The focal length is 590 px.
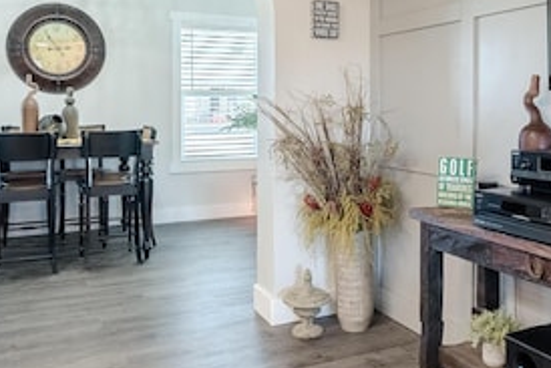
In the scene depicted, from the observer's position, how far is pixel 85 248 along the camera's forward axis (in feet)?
16.5

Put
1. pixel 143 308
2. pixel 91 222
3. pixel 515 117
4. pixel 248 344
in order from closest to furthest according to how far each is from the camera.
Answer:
pixel 515 117, pixel 248 344, pixel 143 308, pixel 91 222

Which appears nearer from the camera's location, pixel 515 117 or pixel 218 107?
pixel 515 117

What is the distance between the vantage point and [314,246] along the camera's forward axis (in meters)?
3.44

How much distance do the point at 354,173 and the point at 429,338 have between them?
3.31 ft

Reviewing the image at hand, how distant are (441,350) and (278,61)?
1711mm

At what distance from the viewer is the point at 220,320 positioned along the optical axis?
11.3 feet

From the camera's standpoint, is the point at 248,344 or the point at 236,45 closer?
the point at 248,344

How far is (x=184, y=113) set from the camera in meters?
6.26

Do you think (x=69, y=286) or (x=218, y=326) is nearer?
(x=218, y=326)

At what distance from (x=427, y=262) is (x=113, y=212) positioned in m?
4.30

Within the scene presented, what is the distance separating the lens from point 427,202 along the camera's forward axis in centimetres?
302

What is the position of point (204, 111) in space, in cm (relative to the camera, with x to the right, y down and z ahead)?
(-74, -80, 636)

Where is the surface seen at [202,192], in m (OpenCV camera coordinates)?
(-0.75, 0.06, 6.41)

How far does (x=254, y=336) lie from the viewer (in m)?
3.21

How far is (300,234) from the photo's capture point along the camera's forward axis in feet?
11.1

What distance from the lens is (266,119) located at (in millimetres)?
3332

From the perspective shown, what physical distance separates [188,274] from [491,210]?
9.27 feet

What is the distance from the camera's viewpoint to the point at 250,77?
21.4ft

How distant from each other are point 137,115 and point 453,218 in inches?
174

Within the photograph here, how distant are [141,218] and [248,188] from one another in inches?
68.1

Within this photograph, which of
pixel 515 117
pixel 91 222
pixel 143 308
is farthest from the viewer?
pixel 91 222

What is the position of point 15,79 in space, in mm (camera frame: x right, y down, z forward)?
(-2356, -988, 5617)
